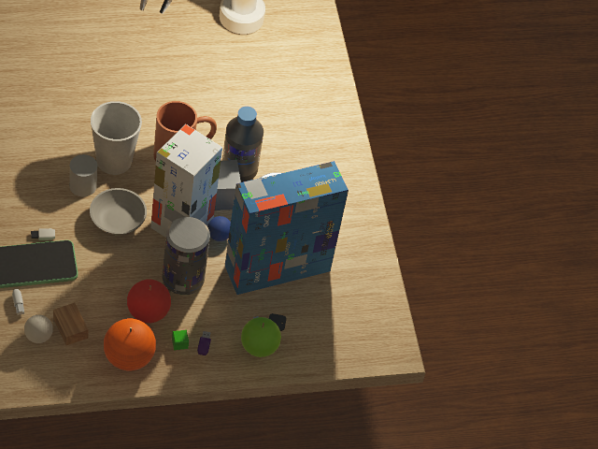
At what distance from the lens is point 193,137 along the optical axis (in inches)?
106.82

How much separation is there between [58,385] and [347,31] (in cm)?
187.5

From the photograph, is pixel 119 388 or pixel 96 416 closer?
pixel 119 388

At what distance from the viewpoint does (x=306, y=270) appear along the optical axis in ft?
9.194

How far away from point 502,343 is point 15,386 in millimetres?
1470

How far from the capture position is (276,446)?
3629 millimetres

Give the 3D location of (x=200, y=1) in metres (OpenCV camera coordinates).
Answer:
(-0.173, -0.391, 3.143)

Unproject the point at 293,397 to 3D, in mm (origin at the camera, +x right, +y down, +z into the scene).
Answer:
(-11, 356, 3703)

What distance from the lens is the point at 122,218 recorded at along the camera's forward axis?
2842 mm

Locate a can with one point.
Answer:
[185,255]

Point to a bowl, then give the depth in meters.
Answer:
(118, 211), 2.849 meters

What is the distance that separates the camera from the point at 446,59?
14.138 feet

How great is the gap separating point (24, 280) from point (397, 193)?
4.795 ft

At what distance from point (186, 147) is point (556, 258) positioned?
1503 millimetres

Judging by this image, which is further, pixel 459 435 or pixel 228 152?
pixel 459 435

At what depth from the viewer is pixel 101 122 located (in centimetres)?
286.9

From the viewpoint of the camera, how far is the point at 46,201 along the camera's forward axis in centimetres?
285.0

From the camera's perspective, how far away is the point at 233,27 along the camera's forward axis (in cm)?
309.5

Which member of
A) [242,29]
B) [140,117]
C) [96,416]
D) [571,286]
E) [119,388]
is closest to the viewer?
[119,388]
